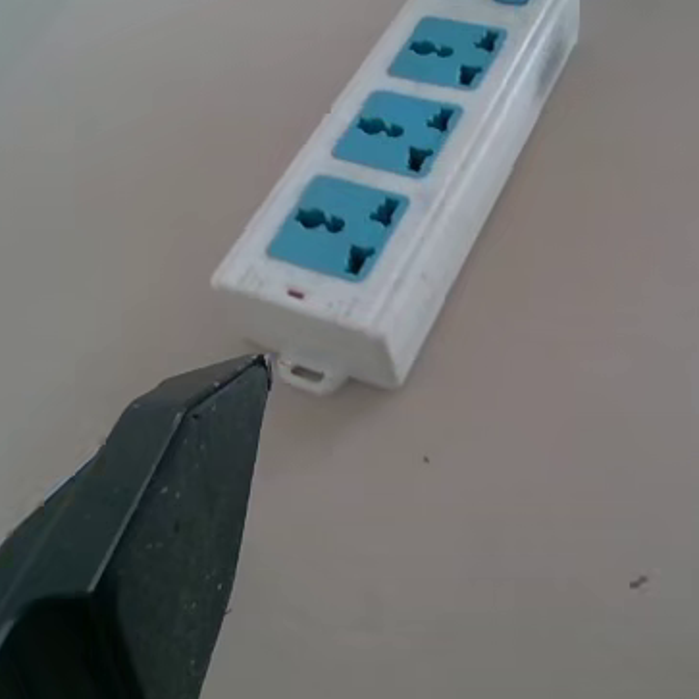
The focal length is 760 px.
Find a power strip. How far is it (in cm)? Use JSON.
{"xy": [339, 272], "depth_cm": 21.5}
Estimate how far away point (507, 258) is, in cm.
25.1
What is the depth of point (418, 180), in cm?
23.0
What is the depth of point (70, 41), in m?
0.34
